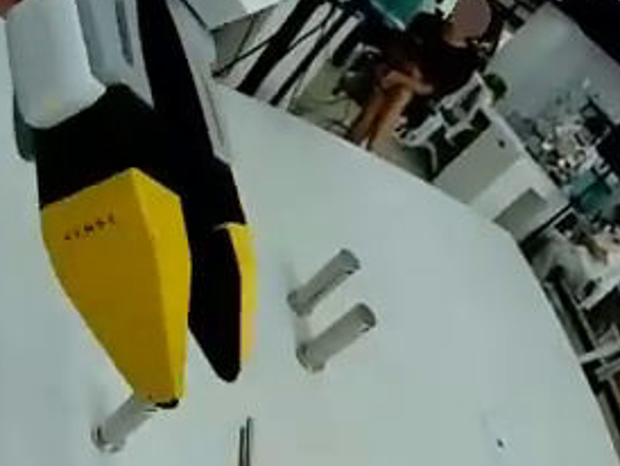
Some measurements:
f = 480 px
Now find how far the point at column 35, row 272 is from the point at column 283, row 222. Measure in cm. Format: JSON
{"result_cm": 25.7}
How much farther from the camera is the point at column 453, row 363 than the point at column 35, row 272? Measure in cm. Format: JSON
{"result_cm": 26.6}
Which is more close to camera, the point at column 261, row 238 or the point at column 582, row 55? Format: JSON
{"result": "point at column 261, row 238"}
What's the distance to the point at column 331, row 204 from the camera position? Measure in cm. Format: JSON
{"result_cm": 56.3}
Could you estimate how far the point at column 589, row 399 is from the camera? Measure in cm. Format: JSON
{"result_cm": 84.7}
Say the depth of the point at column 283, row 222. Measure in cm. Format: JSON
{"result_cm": 46.7}
